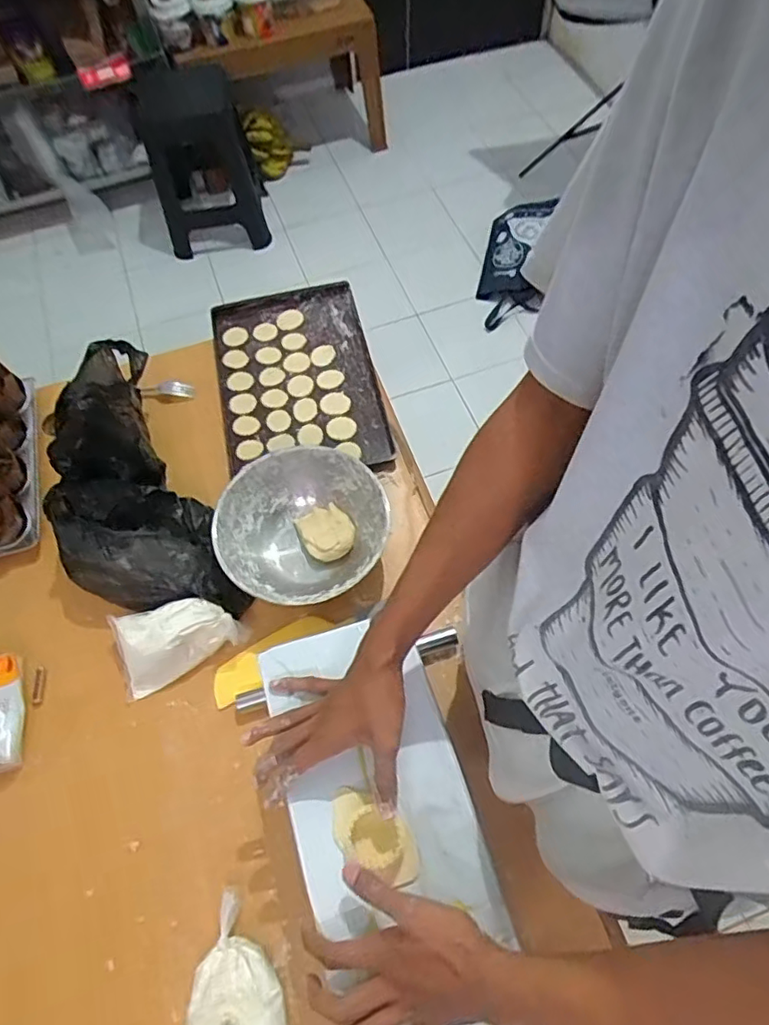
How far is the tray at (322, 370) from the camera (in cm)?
94.1
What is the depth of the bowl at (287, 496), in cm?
77.3
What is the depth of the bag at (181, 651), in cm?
73.2
